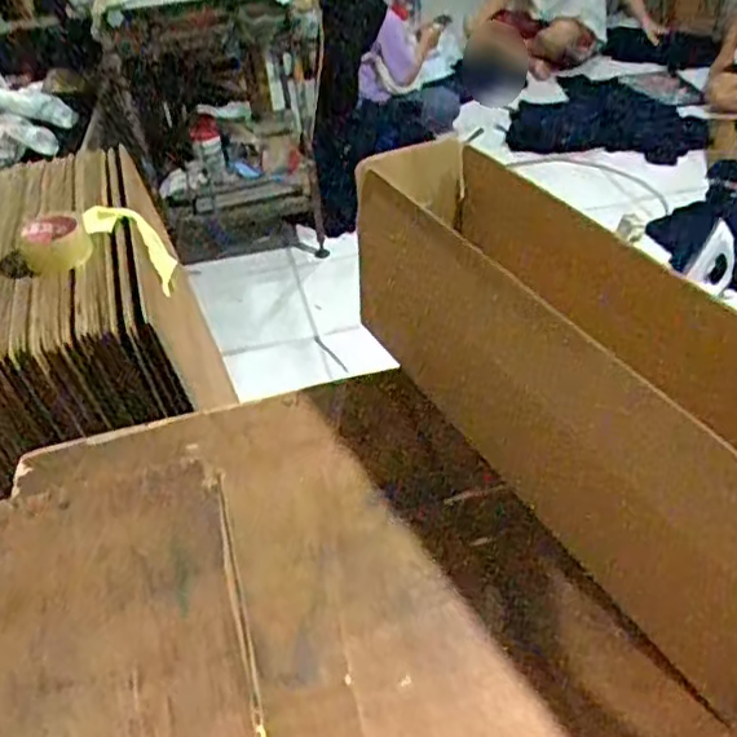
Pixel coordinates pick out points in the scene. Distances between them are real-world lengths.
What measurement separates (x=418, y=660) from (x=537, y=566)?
140 millimetres

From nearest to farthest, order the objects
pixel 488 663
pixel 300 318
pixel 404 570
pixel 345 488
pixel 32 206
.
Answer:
pixel 488 663, pixel 404 570, pixel 345 488, pixel 32 206, pixel 300 318

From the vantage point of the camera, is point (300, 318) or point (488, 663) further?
point (300, 318)

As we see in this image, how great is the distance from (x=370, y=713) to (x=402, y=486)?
0.240 metres

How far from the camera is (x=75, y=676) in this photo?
0.660m

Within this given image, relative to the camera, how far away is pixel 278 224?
244.0cm

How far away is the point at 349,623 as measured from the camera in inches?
27.30

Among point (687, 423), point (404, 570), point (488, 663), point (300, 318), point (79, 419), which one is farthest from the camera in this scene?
point (300, 318)

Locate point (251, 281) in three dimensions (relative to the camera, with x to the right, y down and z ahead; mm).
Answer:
(-372, -278, 2509)

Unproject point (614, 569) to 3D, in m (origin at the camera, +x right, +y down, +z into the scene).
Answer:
(0.213, 0.173, 0.680)

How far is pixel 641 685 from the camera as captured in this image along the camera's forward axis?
0.631 m

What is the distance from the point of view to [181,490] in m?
0.791

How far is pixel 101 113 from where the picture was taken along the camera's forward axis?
2.282 meters

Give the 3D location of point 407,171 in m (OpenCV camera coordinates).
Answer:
(0.042, -0.209, 0.836)

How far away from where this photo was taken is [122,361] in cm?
103.5

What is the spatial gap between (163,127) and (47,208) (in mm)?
1044

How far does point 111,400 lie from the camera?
1.050 meters

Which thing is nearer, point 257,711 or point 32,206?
point 257,711

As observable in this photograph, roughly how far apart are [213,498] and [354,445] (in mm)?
164

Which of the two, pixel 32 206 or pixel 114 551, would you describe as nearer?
pixel 114 551

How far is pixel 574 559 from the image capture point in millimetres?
715

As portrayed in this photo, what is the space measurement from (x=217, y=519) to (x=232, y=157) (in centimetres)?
226.1

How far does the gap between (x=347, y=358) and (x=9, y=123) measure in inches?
41.84
